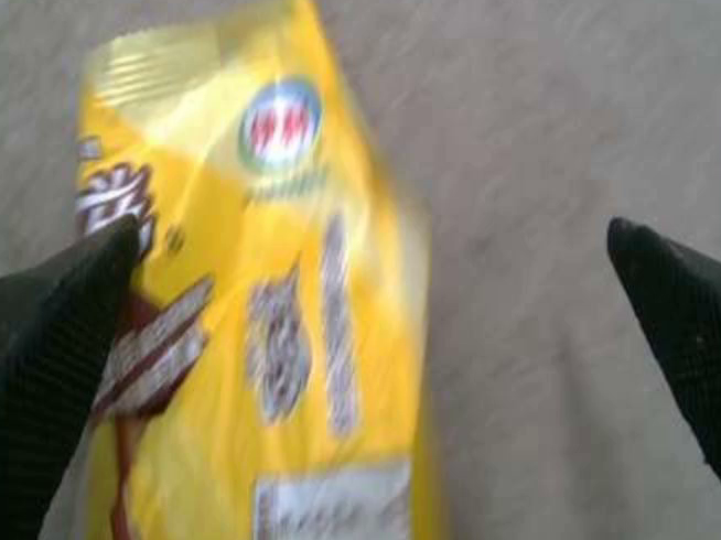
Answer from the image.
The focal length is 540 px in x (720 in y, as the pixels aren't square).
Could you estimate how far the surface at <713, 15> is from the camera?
around 25.4 centimeters
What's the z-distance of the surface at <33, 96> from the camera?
around 13.2 centimeters
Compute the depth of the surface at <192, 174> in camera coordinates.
around 12.1 centimeters
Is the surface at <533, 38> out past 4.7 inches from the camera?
yes
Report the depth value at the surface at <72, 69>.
around 13.8 centimeters
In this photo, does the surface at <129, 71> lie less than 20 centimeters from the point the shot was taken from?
yes
